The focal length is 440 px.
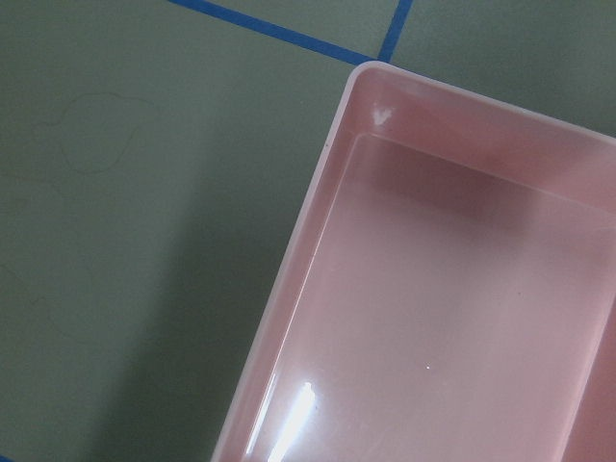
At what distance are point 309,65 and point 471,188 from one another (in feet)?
0.520

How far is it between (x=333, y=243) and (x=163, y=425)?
192mm

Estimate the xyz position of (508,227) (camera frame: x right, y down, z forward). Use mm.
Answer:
(150, -1, 335)

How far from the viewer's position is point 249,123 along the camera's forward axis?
35.4 cm

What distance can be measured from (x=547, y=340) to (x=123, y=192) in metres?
0.345

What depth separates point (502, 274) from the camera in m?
0.334

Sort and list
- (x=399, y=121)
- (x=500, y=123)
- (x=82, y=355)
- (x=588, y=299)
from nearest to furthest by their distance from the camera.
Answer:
(x=500, y=123), (x=399, y=121), (x=588, y=299), (x=82, y=355)

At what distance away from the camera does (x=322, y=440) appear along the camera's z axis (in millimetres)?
334

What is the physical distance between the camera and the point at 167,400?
13.56 inches

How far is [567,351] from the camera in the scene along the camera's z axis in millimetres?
327

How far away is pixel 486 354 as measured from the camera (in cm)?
33.1

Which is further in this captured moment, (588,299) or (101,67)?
(101,67)

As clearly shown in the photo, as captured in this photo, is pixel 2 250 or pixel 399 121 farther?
pixel 2 250

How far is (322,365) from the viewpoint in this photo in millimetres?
337

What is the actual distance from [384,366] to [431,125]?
178 mm

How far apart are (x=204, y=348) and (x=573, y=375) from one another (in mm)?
276

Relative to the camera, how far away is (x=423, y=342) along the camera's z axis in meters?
0.334

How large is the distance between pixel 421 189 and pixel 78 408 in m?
0.317

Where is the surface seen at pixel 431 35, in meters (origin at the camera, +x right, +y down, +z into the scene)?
(0.096, -0.153, 0.350)

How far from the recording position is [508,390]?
0.328 m

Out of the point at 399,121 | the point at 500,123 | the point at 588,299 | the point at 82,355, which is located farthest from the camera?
the point at 82,355

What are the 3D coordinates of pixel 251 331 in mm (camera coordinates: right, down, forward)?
(-44, 79, 343)

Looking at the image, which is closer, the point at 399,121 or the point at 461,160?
the point at 399,121
